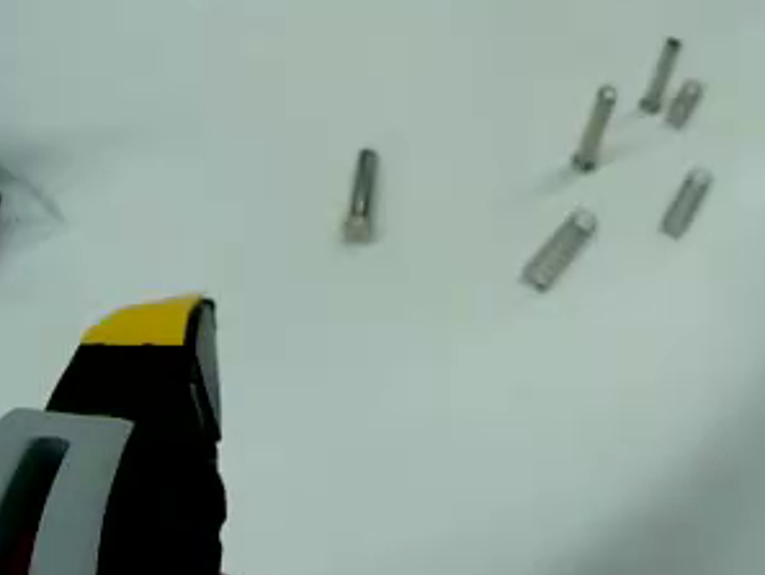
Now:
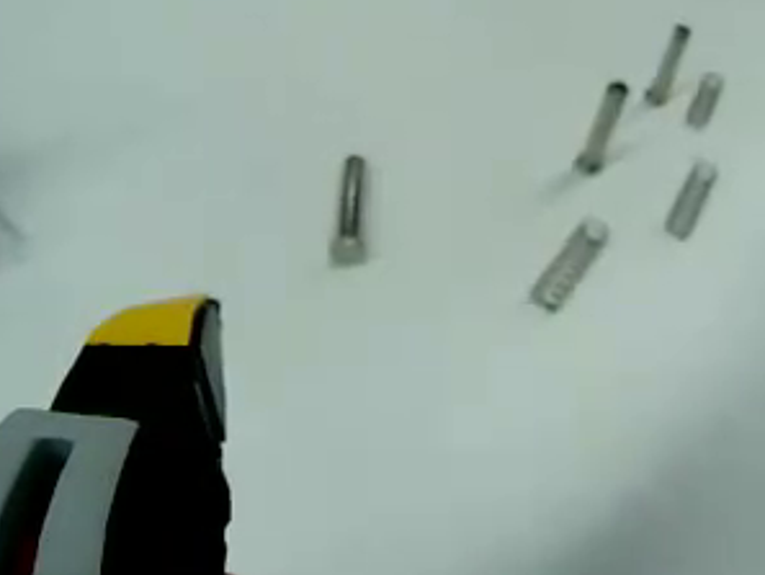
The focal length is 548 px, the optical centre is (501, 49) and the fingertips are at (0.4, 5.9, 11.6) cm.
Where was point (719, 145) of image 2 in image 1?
[711, 150]
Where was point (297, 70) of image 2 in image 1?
[315, 74]
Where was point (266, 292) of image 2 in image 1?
[278, 268]
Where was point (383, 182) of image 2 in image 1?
[392, 173]
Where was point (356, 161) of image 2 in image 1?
[368, 154]
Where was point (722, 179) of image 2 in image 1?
[717, 183]
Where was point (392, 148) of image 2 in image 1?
[399, 142]
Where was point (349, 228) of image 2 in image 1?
[359, 211]
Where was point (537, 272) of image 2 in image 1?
[528, 254]
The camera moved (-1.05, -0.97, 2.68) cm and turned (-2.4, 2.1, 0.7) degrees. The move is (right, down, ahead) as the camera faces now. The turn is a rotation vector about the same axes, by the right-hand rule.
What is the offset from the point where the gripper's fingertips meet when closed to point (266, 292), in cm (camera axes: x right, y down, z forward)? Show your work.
Same point in image 1: (278, 268)
Lens distortion: too large to triangulate
Depth by eye ~ 20.7 cm
Right of the camera ~ -10.3 cm
Down from the camera ~ 10.6 cm
From the fingertips = (right, down, depth) - fingertips = (-10.3, 10.6, 20.7) - (0.4, 5.9, 11.6) = (-10.7, 4.7, 9.1) cm
Between the fingers? no
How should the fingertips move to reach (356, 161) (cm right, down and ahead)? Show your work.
Same point in image 1: (368, 154)
Lens distortion: small
With the camera's turn undone = (368, 154) rotated by (2.4, -2.1, -0.7) degrees = (349, 133)
Shift in y = 133 - 161 = -28 px
Pixels from centre = 133 - 49 = 84 px
Depth = (focal length * move down - pixels from centre * move ahead) / shift = (548 * (-0.97) - 84 * 2.68) / (-28) = (-531.56 - 225.12) / (-28) = -756.68 / (-28) = 27.0 cm
Right of the camera ~ -7.4 cm
Down from the camera ~ 5.7 cm
From the fingertips = (right, down, depth) - fingertips = (-7.4, 5.7, 27.0) - (0.4, 5.9, 11.6) = (-7.8, -0.2, 15.4) cm
Between the fingers? no
